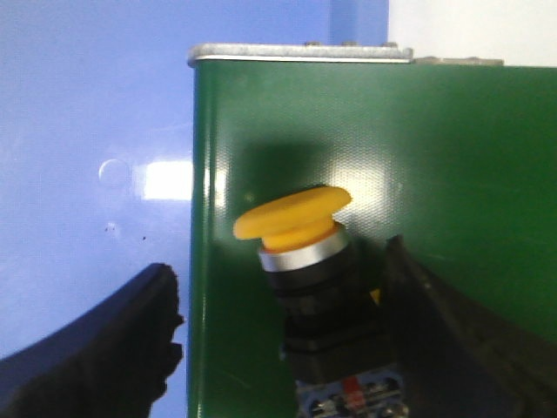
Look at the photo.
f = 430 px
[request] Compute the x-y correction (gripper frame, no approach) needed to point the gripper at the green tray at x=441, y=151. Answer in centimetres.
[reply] Move 5.6 cm to the right and 3.3 cm up.
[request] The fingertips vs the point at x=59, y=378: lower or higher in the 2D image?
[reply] In the 2D image, the fingertips appear higher than the point at x=59, y=378.
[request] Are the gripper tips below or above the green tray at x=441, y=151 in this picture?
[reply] In the picture, the gripper tips are below the green tray at x=441, y=151.
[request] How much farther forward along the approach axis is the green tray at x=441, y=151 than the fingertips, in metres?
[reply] That'd be 0.043 m.
